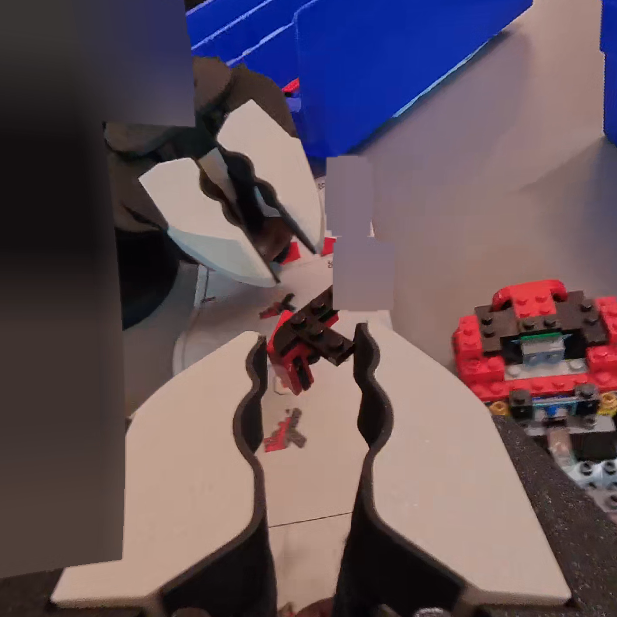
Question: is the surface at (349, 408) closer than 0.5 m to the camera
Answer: Yes

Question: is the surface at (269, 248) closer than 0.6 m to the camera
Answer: Yes

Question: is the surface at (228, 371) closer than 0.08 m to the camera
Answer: No

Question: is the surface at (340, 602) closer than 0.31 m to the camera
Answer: Yes

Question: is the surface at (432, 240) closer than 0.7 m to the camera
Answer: Yes

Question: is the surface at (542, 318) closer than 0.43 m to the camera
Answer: Yes

